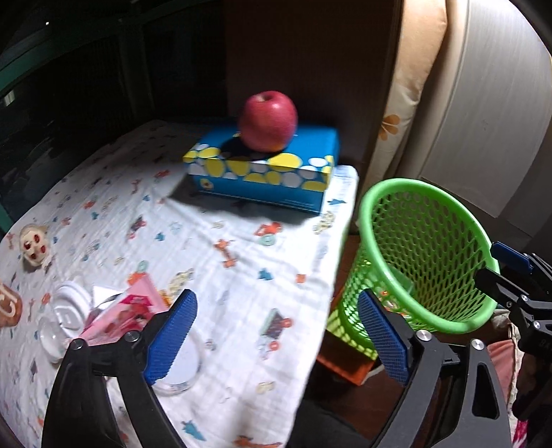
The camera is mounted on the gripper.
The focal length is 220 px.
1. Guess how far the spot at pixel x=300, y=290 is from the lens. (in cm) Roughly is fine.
25
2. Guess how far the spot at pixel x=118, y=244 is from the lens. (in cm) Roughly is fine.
30
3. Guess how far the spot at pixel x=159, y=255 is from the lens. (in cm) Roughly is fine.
29
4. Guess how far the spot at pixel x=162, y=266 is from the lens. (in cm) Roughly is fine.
28
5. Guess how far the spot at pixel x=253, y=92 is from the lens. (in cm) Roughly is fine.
37
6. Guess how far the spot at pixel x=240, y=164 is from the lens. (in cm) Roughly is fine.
29
